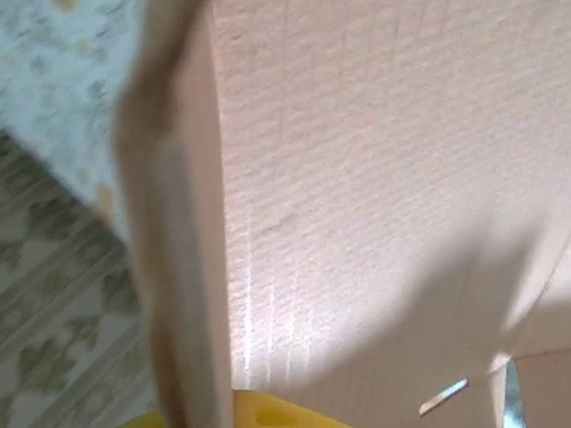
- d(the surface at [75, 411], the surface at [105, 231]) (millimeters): 237
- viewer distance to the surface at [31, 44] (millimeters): 543
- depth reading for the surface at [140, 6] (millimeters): 428
